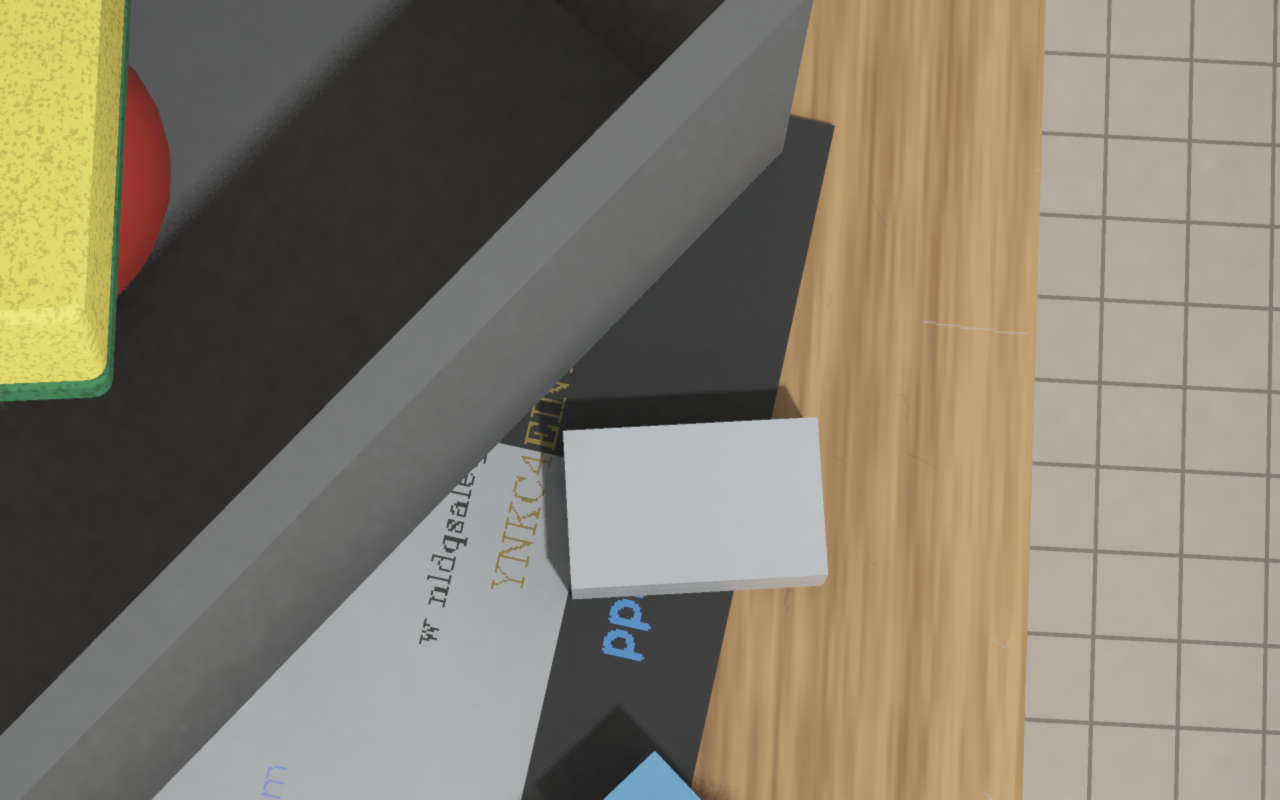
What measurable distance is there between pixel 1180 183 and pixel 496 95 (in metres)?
0.862

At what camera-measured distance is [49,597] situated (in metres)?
0.690

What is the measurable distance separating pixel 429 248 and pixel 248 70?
5.9 cm

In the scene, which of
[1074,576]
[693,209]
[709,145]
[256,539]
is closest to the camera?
[256,539]

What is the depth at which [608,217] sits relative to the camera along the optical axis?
0.602m

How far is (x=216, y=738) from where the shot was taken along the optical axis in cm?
68.8

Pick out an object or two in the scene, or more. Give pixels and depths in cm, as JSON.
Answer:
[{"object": "block", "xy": [695, 508], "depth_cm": 67.9}]

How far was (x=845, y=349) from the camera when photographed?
70.7 cm

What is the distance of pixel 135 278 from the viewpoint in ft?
2.309

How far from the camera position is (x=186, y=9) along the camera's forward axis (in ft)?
2.346

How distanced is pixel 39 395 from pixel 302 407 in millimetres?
109

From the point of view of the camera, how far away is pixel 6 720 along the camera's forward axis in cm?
68.6

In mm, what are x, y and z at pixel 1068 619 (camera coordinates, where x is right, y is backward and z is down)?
(202, -1482, 104)

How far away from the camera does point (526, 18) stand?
2.347ft

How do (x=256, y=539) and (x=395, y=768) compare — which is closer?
(x=256, y=539)

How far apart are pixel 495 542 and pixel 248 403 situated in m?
0.063

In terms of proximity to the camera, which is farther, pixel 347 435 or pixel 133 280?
pixel 133 280

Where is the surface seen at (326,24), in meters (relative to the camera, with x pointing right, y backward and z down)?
(-0.071, -0.715, -0.085)
